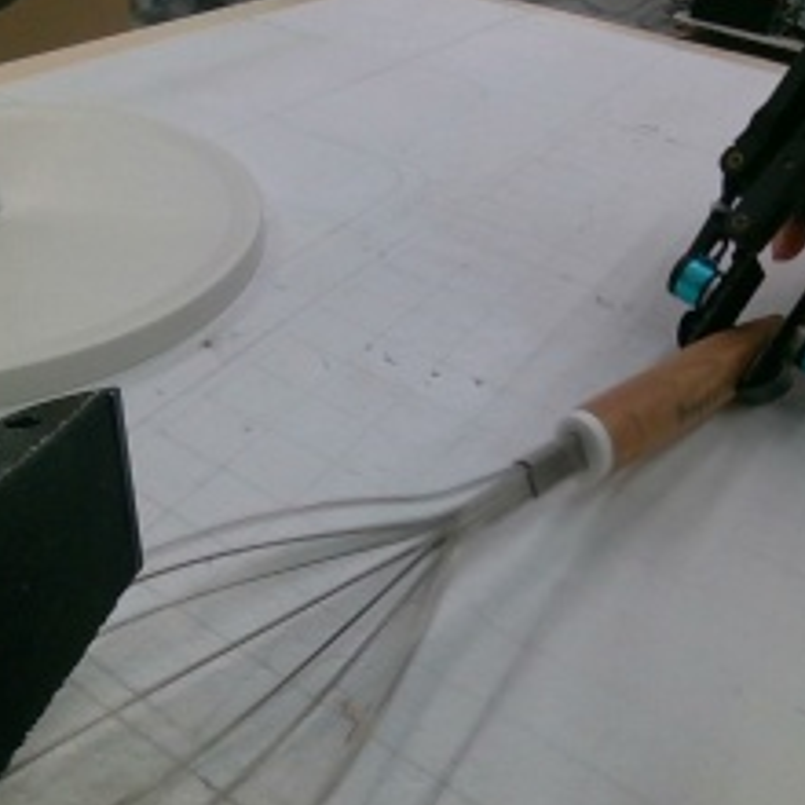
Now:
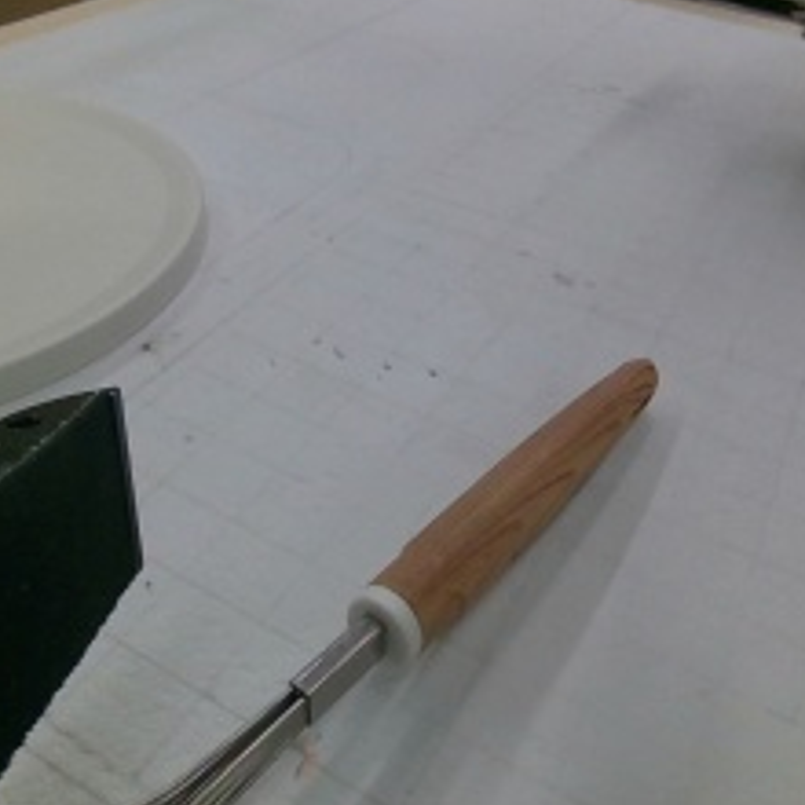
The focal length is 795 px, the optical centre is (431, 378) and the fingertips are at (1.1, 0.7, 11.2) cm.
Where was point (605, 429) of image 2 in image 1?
[643, 440]
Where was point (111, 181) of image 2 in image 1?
[177, 190]
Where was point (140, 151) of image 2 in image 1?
[204, 165]
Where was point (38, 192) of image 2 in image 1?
[109, 196]
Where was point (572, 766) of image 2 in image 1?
[611, 749]
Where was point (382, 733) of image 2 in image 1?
[429, 708]
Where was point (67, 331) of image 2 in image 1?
[136, 323]
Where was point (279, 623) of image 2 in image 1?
[333, 601]
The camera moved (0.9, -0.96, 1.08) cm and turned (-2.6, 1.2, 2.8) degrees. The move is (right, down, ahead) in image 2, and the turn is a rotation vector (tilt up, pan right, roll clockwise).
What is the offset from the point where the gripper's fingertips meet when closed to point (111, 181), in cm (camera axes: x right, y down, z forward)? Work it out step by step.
Same point in image 1: (177, 190)
Lens distortion: small
Corrected for the turn = (177, 190) rotated by (2.6, -1.2, -2.8) degrees = (145, 163)
Disparity in x = 145 − 111 = 34 px
Pixels from centre = 145 − 431 = -286 px
Depth = (focal length × move right − pixels from centre × move ahead) / disparity = (795 × 0.9 − (-286) × 1.08) / 34 = (715.5 − (-308.88)) / 34 = 1024.38 / 34 = 30.1 cm
Right of the camera = (x − centre x) × depth / focal length = (111 − 431) × 30.1 / 795 = -12.1 cm
Down from the camera = (y − centre y) × depth / focal length = (181 − 378) × 30.1 / 795 = -7.5 cm
Offset = (right, down, depth) − fingertips = (-12.1, -7.5, 30.1) − (1.1, 0.7, 11.2) = (-13.2, -8.2, 18.9) cm
Between the fingers? no
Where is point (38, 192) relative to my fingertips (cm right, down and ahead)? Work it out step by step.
Same point in image 1: (109, 196)
Lens distortion: small
Corrected for the turn = (109, 196) rotated by (2.6, -1.2, -2.8) degrees = (76, 173)
Disparity in x = 76 − 38 = 38 px
Pixels from centre = 76 − 431 = -355 px
Depth = (focal length × move right − pixels from centre × move ahead) / disparity = (795 × 0.9 − (-355) × 1.08) / 38 = (715.5 − (-383.4)) / 38 = 1098.9 / 38 = 28.9 cm
Right of the camera = (x − centre x) × depth / focal length = (38 − 431) × 28.9 / 795 = -14.3 cm
Down from the camera = (y − centre y) × depth / focal length = (192 − 378) × 28.9 / 795 = -6.8 cm
Offset = (right, down, depth) − fingertips = (-14.3, -6.8, 28.9) − (1.1, 0.7, 11.2) = (-15.4, -7.5, 17.7) cm
Between the fingers? no
